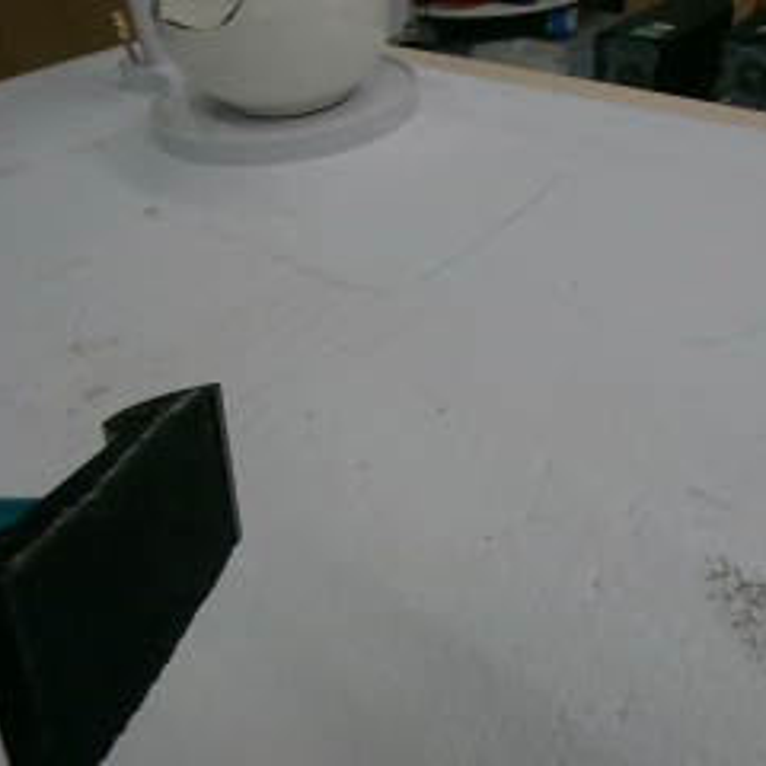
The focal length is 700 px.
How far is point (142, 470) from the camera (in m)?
0.074
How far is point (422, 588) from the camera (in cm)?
18.2
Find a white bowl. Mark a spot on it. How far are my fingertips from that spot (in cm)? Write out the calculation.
Where the fingertips would meet: pixel (542, 422), depth ≈ 11.2 cm
White bowl: pixel (282, 59), depth ≈ 36.7 cm
Forward = object depth - fingertip depth = 36.7 - 11.2 = 25.5 cm
Right of the fingertips ≈ -11.8 cm
Down from the fingertips ≈ -17.8 cm
Distance = sqrt(forward^2 + right^2 + down^2) = sqrt(25.5^2 + (-11.8)^2 + (-17.8)^2) = 33.3 cm
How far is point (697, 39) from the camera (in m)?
1.582
